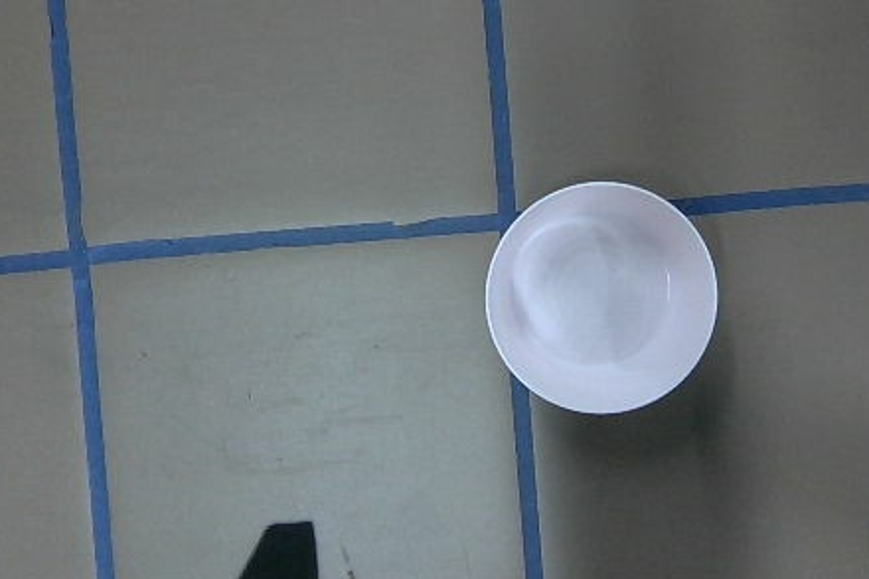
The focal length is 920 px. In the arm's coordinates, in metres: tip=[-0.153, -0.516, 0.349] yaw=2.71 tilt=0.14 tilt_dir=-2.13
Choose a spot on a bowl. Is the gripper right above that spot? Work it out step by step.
Bowl: at (603, 293)
Where the gripper would land: (536, 331)
Gap right in the image ≈ 0.038 m
Gap up in the image ≈ 0.020 m
Image right, in the arm's axes = (cos(yaw), sin(yaw)) = (cos(2.71), sin(2.71)) = (-0.908, 0.418)
Image up, in the arm's axes = (-sin(yaw), cos(yaw)) = (-0.418, -0.908)
Move = gap right × image right + gap up × image up = 0.038 × (-0.908, 0.418) + 0.020 × (-0.418, -0.908) = (-0.043, -0.002) m
Goal = tip + move = (-0.153, -0.516) + (-0.043, -0.002) = (-0.196, -0.518) m
Length of the move = √((-0.043)² + (-0.002)²) = 0.043 m
Lined up (within 0.02 m)? 0.043 ≥ 0.02, so no
